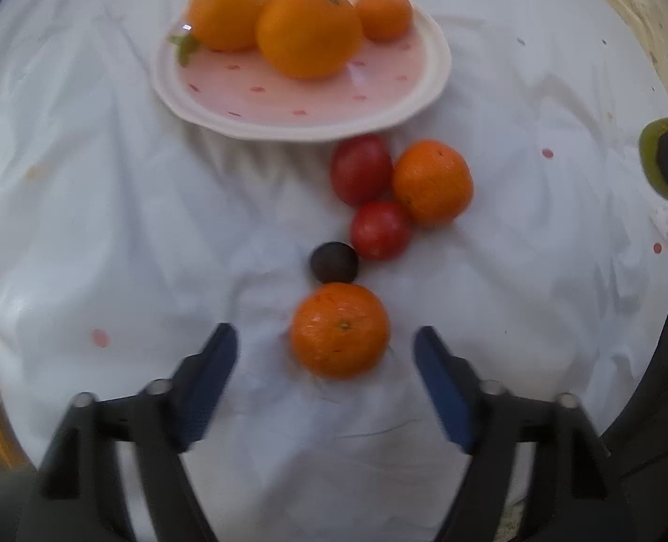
(1) Depth of the point at (348, 421) from the viewer?
Solution: Around 4.8 in.
(2) For this image, is the camera closer to the point at (148, 408) or not, when compared with the point at (338, 282)?
Solution: yes
(3) Measure the point at (348, 421) to the point at (148, 408), straight line.
Solution: Looks like 3.5 in.
(4) Can you tell how far the point at (164, 153) is from the camera?
Solution: It's about 5.0 in away.
(5) Give me the range from the camera to the point at (136, 138).
Solution: That's 4.9 in.
(6) What's the z-distance of the point at (420, 205) from the camera?
Solution: About 5.1 in.
